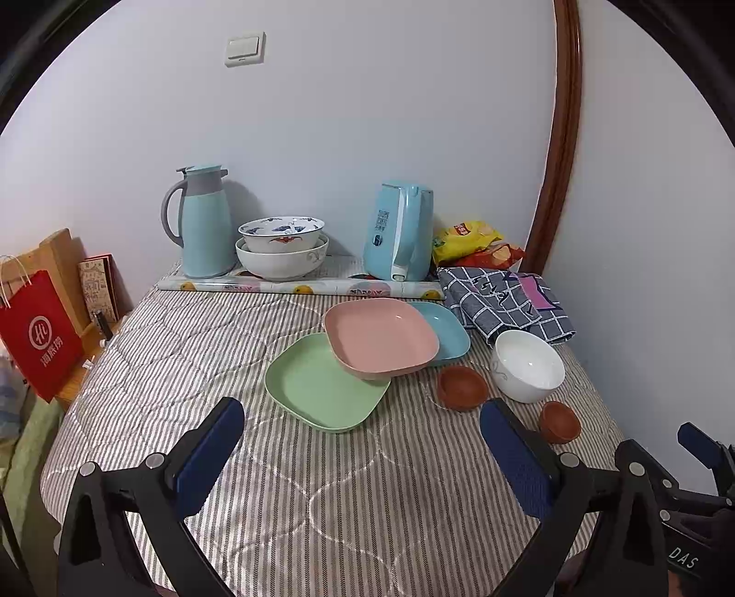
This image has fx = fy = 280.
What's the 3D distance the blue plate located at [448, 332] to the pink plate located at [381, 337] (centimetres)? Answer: 13.1cm
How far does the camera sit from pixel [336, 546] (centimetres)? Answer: 20.2cm
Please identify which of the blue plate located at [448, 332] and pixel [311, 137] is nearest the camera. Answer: The blue plate located at [448, 332]
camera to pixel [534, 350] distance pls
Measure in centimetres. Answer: 39.3cm
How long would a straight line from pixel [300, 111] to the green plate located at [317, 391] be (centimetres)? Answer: 57.4cm
